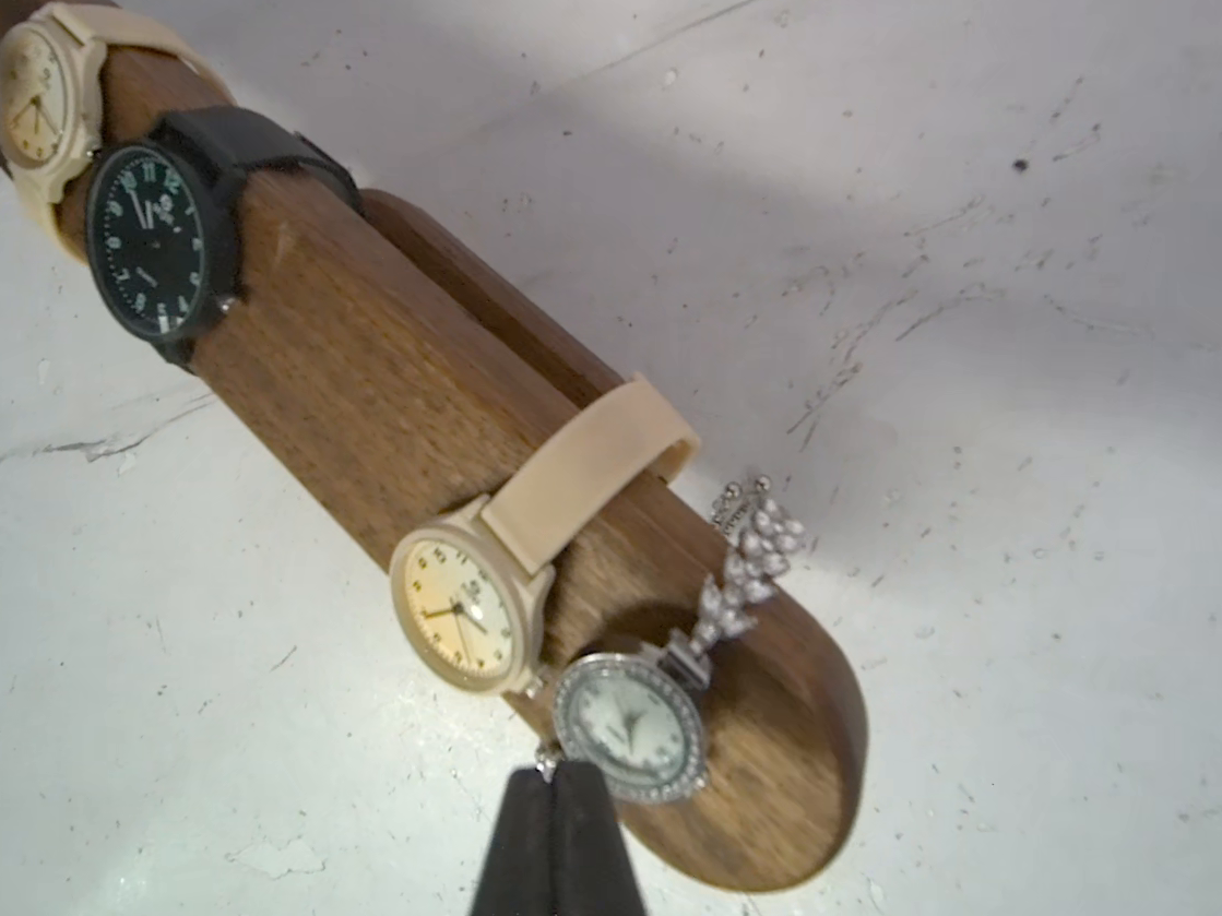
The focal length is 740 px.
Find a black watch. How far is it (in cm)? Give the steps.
Location: (164, 195)
Endpoints: (102, 297), (290, 132)
Apparent size = √((290 − 102)² + (297 − 132)²) = 250 px
Real size ≈ 5.3 cm
Depth = focal length × real size ÷ apparent size = 740 × 5.3 ÷ 250 = 15.7 cm
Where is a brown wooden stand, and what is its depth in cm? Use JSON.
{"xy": [382, 359], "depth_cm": 14.5}
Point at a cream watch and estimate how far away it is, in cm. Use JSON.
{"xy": [47, 59], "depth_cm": 16.2}
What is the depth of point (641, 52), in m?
0.215
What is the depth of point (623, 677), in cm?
11.8
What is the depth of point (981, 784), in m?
0.185
